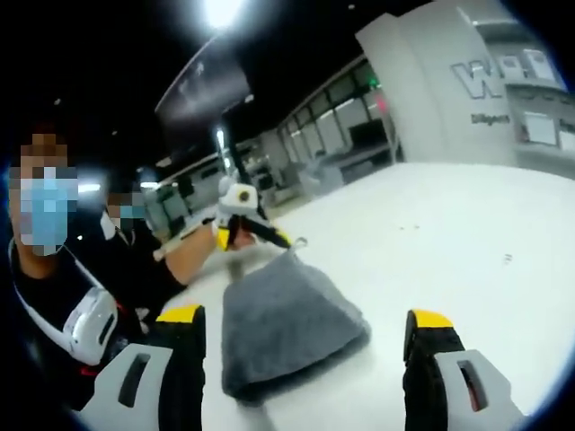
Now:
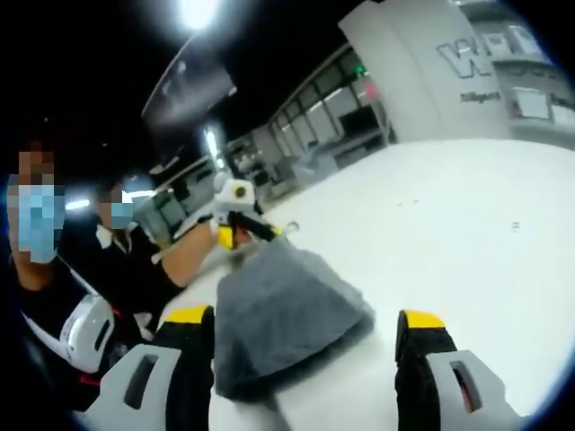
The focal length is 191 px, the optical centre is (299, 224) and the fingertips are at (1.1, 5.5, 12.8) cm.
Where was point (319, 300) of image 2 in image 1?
[324, 315]
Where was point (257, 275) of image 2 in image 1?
[267, 287]
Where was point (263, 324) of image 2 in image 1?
[271, 333]
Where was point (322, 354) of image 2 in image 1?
[322, 362]
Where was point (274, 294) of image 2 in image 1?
[281, 306]
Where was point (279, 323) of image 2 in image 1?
[287, 333]
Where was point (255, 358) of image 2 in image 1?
[262, 363]
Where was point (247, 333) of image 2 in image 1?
[254, 340]
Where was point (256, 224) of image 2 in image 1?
[260, 226]
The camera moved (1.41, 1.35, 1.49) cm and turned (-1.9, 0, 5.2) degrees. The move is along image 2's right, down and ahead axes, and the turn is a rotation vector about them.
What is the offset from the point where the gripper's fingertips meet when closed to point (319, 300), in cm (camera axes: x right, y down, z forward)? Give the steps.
Match in image 1: (324, 315)
Lens distortion: too large to triangulate
Depth ≈ 15.9 cm
Right of the camera ≈ 1.7 cm
Down from the camera ≈ 6.7 cm
Offset = (right, down, depth) - fingertips = (1.7, 6.7, 15.9) - (1.1, 5.5, 12.8) = (0.6, 1.2, 3.1) cm
Between the fingers? no
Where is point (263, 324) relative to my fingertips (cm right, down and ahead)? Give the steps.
Match in image 1: (271, 333)
Lens distortion: noticeable, but triangulation still works here
Corrected for the turn = (271, 333) rotated by (1.9, 0, -5.2) degrees = (281, 327)
Disparity in x = 281 - 263 = 18 px
Pixels from centre = 281 - 299 = -18 px
Depth = (focal length × move right - pixels from centre × move ahead) / disparity = (191 × 1.41 - (-18) × 1.49) / 18 = (269.31 - (-26.82)) / 18 = 296.13 / 18 = 16.5 cm
Right of the camera ≈ -3.5 cm
Down from the camera ≈ 9.8 cm
Offset = (right, down, depth) - fingertips = (-3.5, 9.8, 16.5) - (1.1, 5.5, 12.8) = (-4.6, 4.3, 3.7) cm
Between the fingers? no
